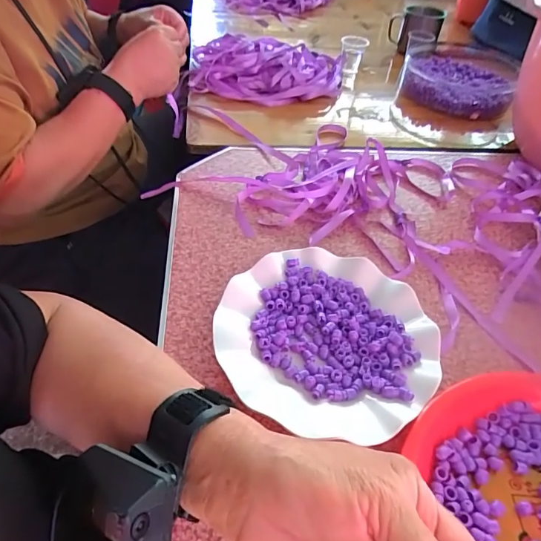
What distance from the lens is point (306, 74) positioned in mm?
698

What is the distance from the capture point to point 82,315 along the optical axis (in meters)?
0.328

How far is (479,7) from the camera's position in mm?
1144

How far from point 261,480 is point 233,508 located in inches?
0.87

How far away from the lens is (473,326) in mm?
401

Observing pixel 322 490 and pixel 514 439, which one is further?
pixel 514 439

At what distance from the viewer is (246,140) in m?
0.596

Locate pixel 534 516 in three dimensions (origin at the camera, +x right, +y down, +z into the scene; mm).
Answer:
(175, 163, 285)

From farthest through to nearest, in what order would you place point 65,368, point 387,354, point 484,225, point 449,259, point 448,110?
point 448,110
point 484,225
point 449,259
point 387,354
point 65,368

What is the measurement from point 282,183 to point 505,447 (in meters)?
0.351

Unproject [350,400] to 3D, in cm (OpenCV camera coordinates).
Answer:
(6.1, 10.0, 32.5)

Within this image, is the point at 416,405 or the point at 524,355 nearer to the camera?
the point at 416,405

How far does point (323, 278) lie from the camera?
0.399 metres

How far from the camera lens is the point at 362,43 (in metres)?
0.796

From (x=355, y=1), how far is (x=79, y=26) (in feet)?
3.213

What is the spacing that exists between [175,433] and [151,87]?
0.477 metres

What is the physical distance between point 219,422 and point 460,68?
84.5 centimetres

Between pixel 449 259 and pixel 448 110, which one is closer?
pixel 449 259

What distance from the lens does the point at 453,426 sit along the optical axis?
12.41 inches

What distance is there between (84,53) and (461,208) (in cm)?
56.9

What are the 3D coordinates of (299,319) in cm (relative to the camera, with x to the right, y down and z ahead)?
(2.5, 4.3, 37.1)

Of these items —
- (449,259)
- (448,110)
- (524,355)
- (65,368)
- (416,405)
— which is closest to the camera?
(65,368)

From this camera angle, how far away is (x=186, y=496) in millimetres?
222
